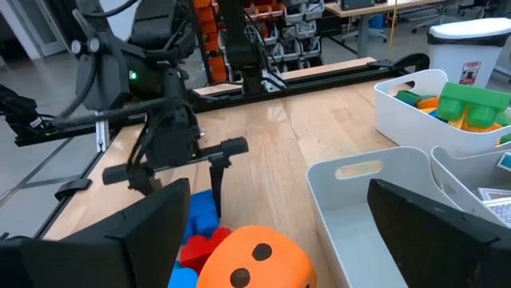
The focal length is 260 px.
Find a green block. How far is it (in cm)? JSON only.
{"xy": [485, 102], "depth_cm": 30.0}
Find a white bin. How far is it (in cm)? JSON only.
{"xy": [465, 42], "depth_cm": 166.0}
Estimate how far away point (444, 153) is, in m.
0.294
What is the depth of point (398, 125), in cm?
41.1
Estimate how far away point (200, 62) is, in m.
2.672
